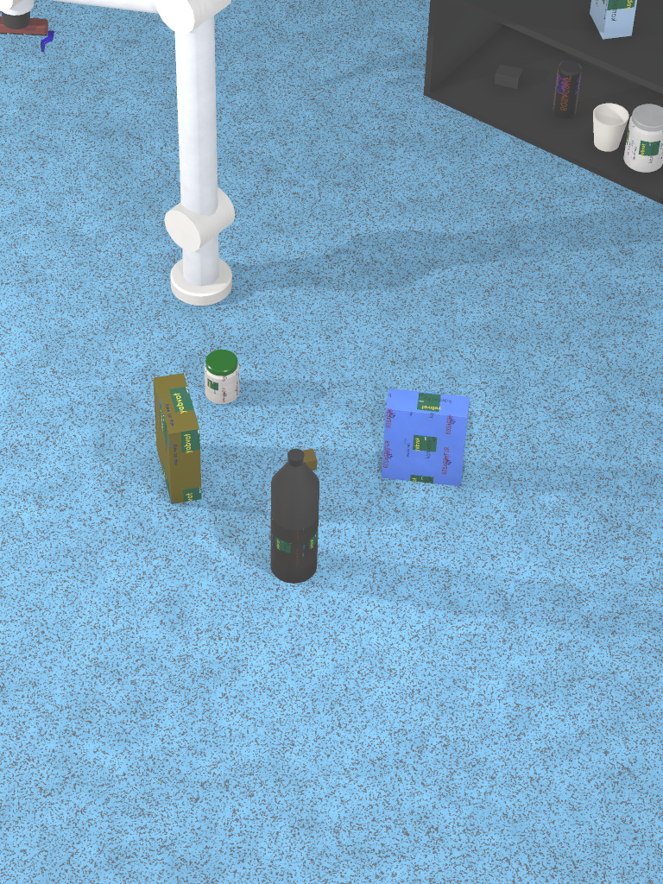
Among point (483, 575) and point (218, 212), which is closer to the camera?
point (483, 575)

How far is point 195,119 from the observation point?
167.43 inches

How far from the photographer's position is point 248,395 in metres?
4.417

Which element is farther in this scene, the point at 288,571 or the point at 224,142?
the point at 224,142

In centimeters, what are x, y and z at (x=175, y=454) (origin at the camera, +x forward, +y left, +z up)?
(411.3, 29.4, -2.4)

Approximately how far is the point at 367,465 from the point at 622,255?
842 mm

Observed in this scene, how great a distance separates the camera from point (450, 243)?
15.553ft

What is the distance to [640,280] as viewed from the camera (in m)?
4.676

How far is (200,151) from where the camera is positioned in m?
4.313

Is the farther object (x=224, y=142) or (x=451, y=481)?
(x=224, y=142)

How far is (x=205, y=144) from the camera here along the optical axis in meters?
4.304

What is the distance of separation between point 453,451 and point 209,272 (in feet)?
2.349

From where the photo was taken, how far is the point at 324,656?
13.048 feet

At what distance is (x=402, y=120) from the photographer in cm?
502.2

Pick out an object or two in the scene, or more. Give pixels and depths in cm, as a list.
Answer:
- bottle [294, 520]: 395.8 cm
- box [425, 437]: 417.4 cm

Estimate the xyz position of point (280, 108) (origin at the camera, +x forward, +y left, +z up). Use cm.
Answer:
(504.0, 11.9, 77.1)

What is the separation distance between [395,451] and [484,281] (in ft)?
2.004

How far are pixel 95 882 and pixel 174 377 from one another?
1009 millimetres
